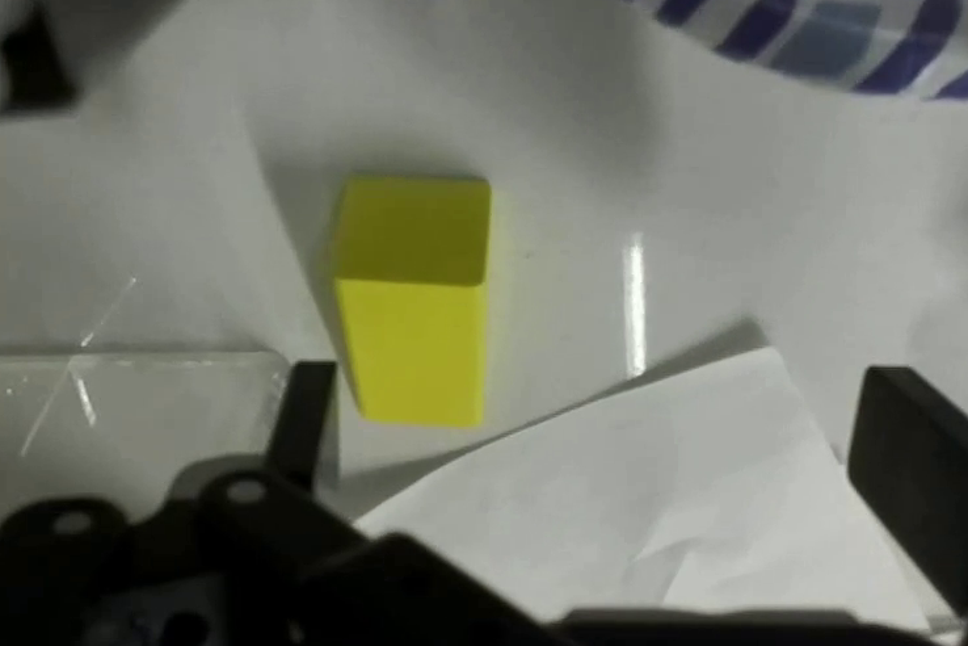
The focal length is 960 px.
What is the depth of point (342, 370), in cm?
22.4
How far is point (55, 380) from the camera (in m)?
0.237
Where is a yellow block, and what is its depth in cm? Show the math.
Pixel: (420, 307)
Endpoints: (334, 297), (488, 303)
Span in pixels = √((488 − 334)² + (303 − 297)²) = 154 px
True span ≈ 3.0 cm
Depth = focal length × true span / span in pixels = 960 × 3.0 / 154 = 18.7 cm
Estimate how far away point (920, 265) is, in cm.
19.3
